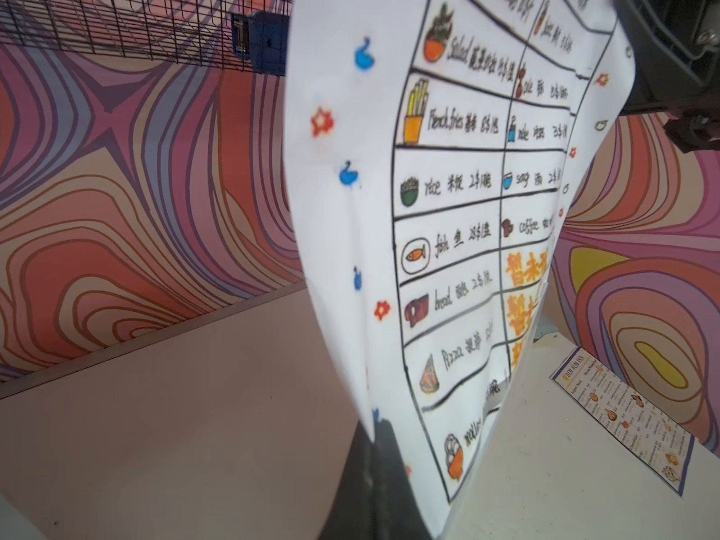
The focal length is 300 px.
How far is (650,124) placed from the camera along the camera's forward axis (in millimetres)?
479

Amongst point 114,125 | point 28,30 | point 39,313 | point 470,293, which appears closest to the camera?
point 470,293

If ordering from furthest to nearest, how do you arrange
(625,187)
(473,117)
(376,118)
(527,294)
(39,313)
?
(625,187) → (39,313) → (527,294) → (473,117) → (376,118)

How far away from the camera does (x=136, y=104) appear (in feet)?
1.094

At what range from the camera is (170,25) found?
1.029 ft

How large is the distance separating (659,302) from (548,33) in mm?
626

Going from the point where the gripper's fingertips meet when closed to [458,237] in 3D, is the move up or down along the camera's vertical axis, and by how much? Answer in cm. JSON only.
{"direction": "up", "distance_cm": 6.3}

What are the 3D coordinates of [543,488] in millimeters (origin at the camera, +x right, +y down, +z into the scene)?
(247, 273, 398)

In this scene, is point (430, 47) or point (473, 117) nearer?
point (430, 47)

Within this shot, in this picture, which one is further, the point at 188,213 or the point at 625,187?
the point at 625,187

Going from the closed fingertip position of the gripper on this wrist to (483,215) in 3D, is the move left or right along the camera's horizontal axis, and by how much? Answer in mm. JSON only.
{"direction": "right", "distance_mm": 57}

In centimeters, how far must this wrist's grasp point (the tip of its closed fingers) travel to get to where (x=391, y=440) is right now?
1.4

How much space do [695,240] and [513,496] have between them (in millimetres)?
482

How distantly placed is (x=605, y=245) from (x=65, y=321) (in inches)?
34.82

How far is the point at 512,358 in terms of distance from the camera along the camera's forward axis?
19.5cm

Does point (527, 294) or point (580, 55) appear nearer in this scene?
point (580, 55)

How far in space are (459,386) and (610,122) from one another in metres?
0.182

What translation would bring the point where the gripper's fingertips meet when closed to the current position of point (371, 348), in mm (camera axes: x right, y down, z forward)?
(0, -25, 2)

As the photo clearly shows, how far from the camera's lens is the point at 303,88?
0.066 metres

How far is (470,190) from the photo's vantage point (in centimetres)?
13.1

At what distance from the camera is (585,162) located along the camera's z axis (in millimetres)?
196

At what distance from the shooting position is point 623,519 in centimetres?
38.7

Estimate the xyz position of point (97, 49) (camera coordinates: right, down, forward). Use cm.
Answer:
(-24.9, -19.7, 29.3)

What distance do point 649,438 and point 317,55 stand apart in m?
0.708

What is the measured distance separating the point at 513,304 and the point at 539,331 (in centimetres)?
46.7

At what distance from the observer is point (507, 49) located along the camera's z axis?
0.120 metres

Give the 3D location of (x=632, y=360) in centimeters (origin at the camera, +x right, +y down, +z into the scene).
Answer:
(54.5, 16.8, 58.4)
